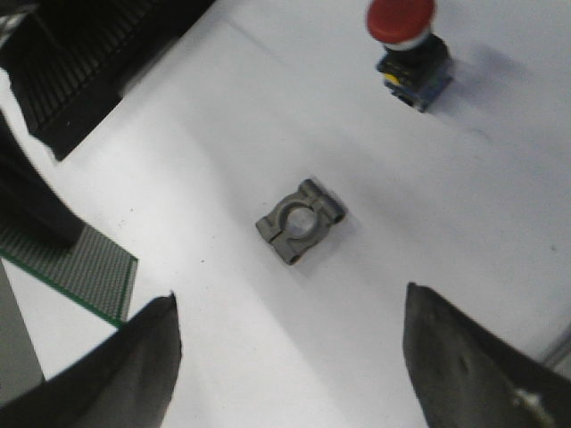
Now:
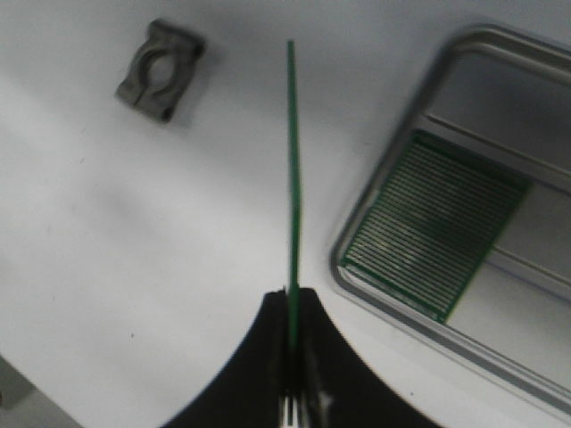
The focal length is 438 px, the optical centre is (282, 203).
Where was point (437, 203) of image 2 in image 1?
out of view
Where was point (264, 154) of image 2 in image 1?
[369, 332]
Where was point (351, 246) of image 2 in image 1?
out of view
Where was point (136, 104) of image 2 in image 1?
[270, 242]
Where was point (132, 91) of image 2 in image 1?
[271, 228]
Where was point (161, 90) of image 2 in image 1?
[296, 239]
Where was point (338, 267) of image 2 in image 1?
out of view
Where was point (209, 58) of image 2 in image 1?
[345, 226]
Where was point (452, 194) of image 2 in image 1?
out of view
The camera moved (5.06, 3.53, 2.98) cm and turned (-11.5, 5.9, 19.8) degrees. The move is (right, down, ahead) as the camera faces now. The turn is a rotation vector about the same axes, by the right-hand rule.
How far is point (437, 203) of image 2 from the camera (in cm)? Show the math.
In image 1: out of view, so can't triangulate
Depth: about 21.9 cm
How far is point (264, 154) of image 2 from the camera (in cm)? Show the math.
In image 1: (369, 332)
Lens distortion: small
Without the rotation = (369, 332) rotated by (11.5, -5.9, -19.8) degrees = (344, 213)
Shift in x = 344 - 264 = 80 px
Pixels from centre = 344 - 282 = 62 px
Depth = (focal length * move right - pixels from centre * move ahead) / shift = (438 * 5.06 - 62 * 2.98) / 80 = (2216.28 - 184.76) / 80 = 2031.52 / 80 = 25.4 cm
